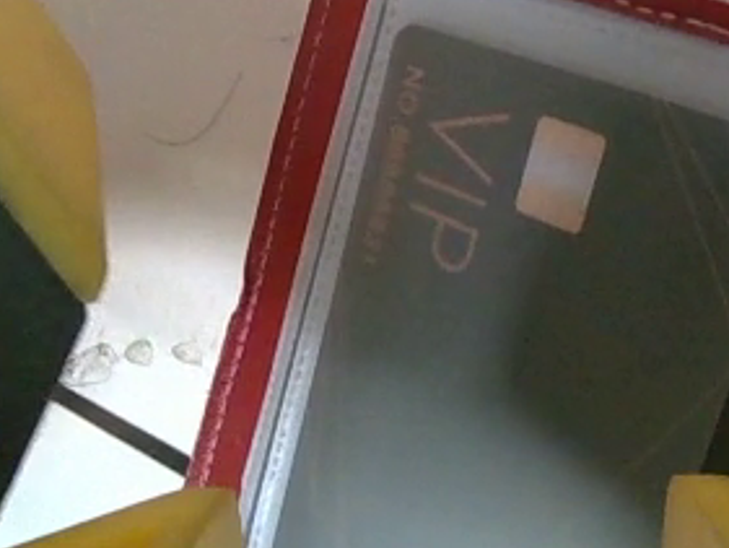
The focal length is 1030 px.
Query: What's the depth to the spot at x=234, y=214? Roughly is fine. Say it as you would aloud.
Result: Sixteen centimetres.
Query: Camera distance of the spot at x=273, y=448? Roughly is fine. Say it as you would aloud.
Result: Fifteen centimetres.
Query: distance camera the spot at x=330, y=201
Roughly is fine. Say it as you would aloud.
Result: Fourteen centimetres.
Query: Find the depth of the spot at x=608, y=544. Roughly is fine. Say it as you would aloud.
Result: Eleven centimetres.
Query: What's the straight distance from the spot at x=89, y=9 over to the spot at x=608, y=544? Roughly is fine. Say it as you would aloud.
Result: Thirteen centimetres.
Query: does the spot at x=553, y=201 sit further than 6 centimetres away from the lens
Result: Yes.
